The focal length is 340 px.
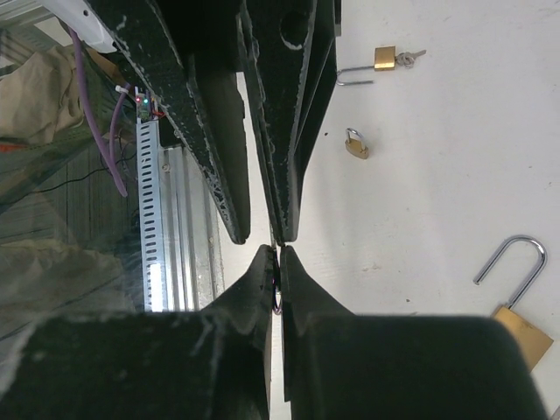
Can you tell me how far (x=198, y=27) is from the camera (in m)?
0.108

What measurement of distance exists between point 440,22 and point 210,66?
454 millimetres

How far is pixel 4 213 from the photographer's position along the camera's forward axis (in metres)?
0.648

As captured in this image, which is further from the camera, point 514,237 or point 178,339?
point 514,237

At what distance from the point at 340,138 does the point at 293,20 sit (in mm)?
377

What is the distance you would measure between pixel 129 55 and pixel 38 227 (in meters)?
0.759

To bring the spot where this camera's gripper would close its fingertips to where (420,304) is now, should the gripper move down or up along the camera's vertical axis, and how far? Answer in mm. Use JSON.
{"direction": "down", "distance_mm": 90}

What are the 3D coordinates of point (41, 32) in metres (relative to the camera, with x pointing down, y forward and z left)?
(-0.403, 0.757, 0.538)

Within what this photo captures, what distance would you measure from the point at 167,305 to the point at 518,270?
1.464 ft

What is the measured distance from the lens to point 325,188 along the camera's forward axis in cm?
45.0

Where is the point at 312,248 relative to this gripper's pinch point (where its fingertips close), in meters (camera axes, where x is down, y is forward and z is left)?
(0.030, 0.293, -0.042)

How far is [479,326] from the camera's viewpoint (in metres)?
0.034

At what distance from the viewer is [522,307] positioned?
14.68 inches

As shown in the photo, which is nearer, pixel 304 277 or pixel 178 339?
pixel 178 339

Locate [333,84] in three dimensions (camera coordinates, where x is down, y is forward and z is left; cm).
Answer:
(-5.6, 14.9, -2.3)

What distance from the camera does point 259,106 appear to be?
4.15 inches

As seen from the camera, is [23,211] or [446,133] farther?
[23,211]

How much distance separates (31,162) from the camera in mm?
794

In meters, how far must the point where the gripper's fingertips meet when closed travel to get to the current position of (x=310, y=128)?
0.055

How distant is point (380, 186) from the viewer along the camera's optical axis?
433 millimetres

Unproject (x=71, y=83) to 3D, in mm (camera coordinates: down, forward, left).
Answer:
(-322, 843, 525)

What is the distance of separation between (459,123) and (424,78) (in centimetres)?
7.6

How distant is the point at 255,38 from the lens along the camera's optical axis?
93mm

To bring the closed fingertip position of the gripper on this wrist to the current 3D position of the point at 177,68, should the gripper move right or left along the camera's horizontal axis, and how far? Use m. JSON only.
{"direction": "left", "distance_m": 0.029}

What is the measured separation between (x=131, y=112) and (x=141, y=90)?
0.129 feet

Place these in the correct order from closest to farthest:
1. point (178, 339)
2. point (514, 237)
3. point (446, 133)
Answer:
point (178, 339) < point (514, 237) < point (446, 133)

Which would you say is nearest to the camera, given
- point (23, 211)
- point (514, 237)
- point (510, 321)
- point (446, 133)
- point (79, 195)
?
point (510, 321)
